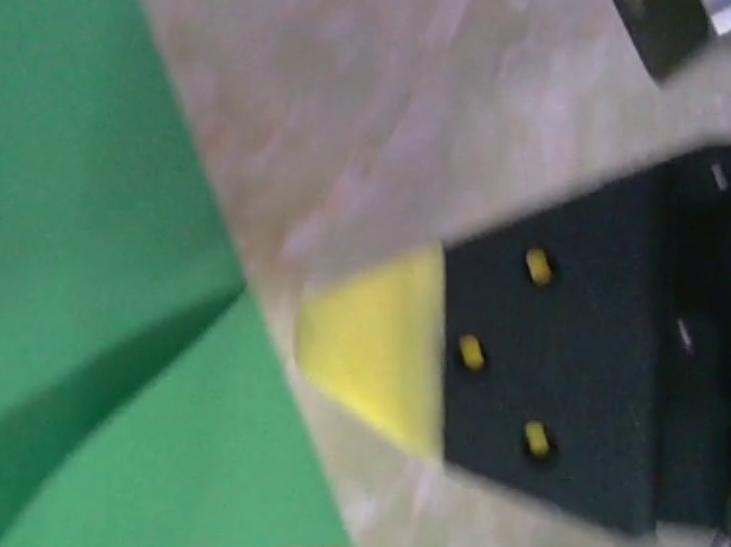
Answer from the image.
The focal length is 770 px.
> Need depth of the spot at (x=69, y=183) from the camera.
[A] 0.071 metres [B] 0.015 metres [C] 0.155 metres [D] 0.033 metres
[C] 0.155 metres
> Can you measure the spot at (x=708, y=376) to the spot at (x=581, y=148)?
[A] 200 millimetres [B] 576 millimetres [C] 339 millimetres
[A] 200 millimetres
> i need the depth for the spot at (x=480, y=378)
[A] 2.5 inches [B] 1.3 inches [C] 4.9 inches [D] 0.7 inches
[C] 4.9 inches
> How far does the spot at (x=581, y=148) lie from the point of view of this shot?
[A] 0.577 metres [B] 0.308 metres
[B] 0.308 metres
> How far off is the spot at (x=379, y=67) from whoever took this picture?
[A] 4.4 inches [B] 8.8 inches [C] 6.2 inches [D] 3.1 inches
[B] 8.8 inches
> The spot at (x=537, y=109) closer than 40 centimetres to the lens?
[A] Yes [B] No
[A] Yes
